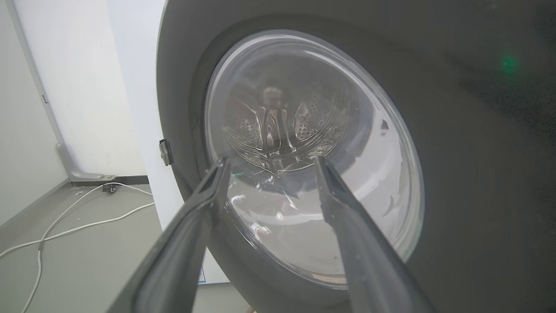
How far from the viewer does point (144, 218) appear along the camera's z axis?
888mm

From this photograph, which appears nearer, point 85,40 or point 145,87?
point 145,87

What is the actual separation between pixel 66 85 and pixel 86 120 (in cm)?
15.8

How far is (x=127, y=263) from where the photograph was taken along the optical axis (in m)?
0.696

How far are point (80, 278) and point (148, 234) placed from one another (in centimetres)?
22.8

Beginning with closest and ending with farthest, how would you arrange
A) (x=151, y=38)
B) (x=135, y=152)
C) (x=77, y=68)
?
(x=151, y=38), (x=77, y=68), (x=135, y=152)

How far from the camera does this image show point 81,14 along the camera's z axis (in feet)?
2.494

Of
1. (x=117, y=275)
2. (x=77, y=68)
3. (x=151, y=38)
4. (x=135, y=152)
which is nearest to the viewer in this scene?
(x=151, y=38)

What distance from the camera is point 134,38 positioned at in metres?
0.339

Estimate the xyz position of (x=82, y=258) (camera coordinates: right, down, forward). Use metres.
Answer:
(-0.675, 0.371, 0.707)

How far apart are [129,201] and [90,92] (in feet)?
1.674

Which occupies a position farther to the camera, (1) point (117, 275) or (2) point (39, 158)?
(2) point (39, 158)

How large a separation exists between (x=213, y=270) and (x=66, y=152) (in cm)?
98.9

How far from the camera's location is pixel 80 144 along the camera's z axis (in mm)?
986

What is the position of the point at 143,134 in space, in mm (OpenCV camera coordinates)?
(-254, -32, 405)

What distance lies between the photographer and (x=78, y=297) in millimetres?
586

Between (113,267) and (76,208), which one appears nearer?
(113,267)

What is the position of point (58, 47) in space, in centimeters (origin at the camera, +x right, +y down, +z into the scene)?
(-86.9, -41.5, 79.9)

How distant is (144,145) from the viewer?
1.359ft

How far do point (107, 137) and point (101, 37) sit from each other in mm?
440

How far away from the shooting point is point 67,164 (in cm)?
99.7

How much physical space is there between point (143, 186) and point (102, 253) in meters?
0.414

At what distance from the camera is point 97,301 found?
577 millimetres
